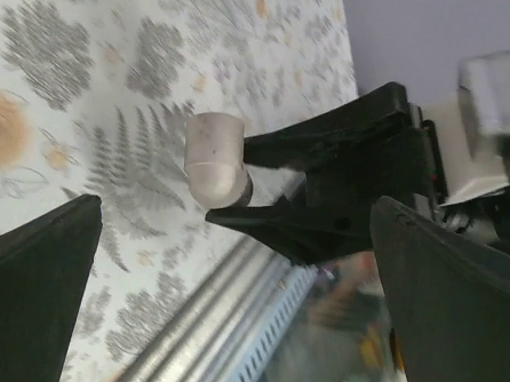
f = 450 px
Prompt: distance left right from fingers to the white fitting at column 214, row 134, in cm? Answer in JSON. Use signs: + is right.
Response: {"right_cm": -1.2}

Prompt: how far in front of the tool tip is the white fitting at column 214, row 134, along the approach
Report lengths in cm. Answer in JSON.
Response: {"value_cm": 8.2}

